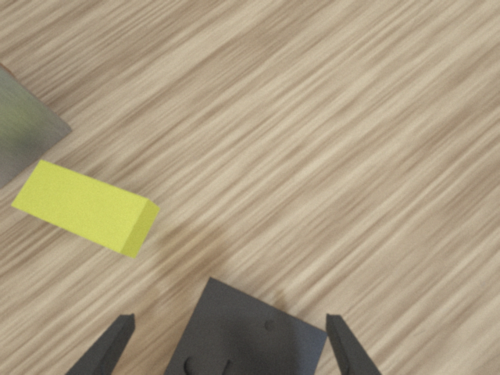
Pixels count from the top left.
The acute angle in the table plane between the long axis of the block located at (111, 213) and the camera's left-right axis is 22 degrees.
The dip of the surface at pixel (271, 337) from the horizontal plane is 0 degrees.
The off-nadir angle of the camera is 24 degrees.
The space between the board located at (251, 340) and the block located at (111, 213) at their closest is 0.062 m.
